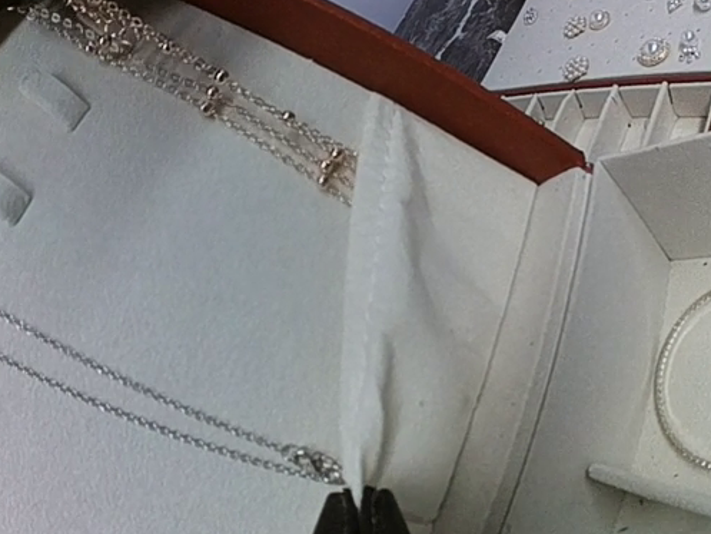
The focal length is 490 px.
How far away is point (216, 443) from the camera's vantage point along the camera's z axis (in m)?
0.098

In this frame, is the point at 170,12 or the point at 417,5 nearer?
the point at 170,12

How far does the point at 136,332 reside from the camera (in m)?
0.096

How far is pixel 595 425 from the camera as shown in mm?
111

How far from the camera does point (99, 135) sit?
0.100 meters

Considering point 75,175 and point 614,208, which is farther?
point 614,208

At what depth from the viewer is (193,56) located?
111 mm

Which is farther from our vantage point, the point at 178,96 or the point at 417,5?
the point at 417,5

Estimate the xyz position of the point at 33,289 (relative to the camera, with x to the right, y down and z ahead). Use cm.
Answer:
(-6.8, 0.5, 8.9)

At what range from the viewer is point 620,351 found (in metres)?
0.119

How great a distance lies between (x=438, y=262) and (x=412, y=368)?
27 mm

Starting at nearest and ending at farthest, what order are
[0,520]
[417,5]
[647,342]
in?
1. [0,520]
2. [647,342]
3. [417,5]

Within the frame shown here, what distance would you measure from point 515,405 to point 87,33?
13.6 centimetres

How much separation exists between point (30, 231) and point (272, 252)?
55 millimetres

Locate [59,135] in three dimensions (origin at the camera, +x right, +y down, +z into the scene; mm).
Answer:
(-68, -30, 96)

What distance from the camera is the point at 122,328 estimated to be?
0.095 metres

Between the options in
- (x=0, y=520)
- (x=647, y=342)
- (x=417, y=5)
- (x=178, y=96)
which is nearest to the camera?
(x=0, y=520)

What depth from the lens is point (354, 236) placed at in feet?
0.386

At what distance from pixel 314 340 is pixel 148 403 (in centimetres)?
4.0

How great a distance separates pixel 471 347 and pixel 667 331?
0.074 m

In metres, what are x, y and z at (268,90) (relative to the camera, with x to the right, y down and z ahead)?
(-0.022, -0.044, 0.118)

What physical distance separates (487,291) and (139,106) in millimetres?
97

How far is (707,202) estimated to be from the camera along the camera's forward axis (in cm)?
11.0
